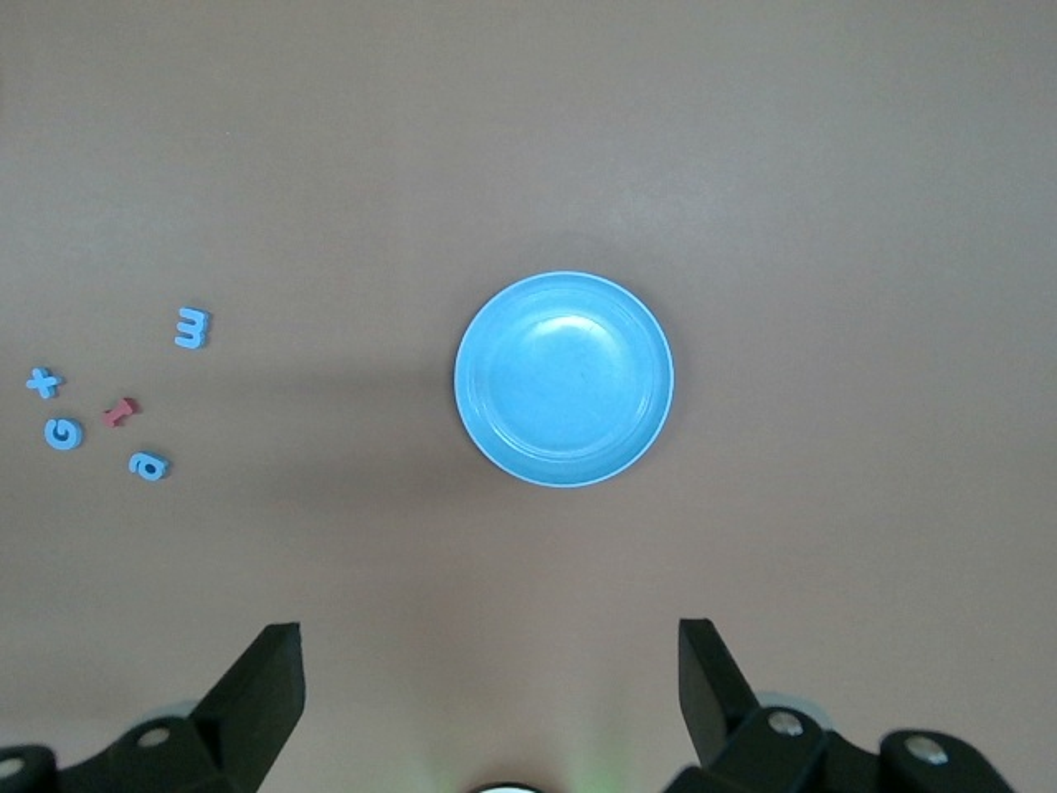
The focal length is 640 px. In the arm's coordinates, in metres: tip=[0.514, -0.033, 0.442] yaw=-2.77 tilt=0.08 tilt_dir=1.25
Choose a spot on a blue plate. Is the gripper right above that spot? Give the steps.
Blue plate: pixel (564, 362)
Spot straight below the gripper: (540, 378)
Offset right in the image ≈ 0.022 m
Offset up in the image ≈ 0.014 m
Image right, in the arm's axes = (cos(yaw), sin(yaw)) = (cos(-2.77), sin(-2.77)) = (-0.932, -0.363)
Image up, in the arm's axes = (-sin(yaw), cos(yaw)) = (0.363, -0.932)
Move = offset right * image right + offset up * image up = 0.022 * (-0.932, -0.363) + 0.014 * (0.363, -0.932) = (-0.015, -0.021) m
Goal = tip + move = (0.514, -0.033) + (-0.015, -0.021) = (0.499, -0.054) m
Distance to move = sqrt((-0.015)^2 + (-0.021)^2) = 0.026 m
Lined up (within 0.02 m)? 0.026 >= 0.02, so no
